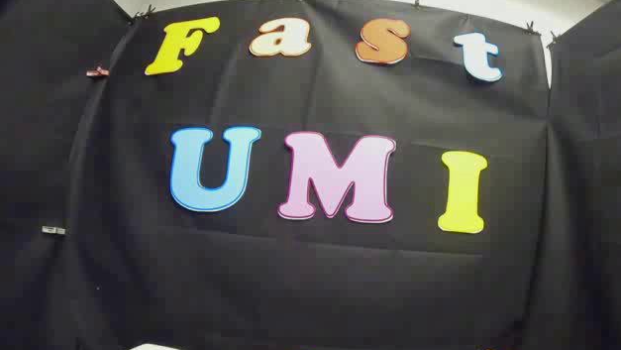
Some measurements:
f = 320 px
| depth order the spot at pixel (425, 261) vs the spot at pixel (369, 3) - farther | the spot at pixel (369, 3) |
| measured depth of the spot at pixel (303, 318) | 35.9in |
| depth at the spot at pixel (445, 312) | 34.1in |
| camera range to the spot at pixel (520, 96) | 39.2in |
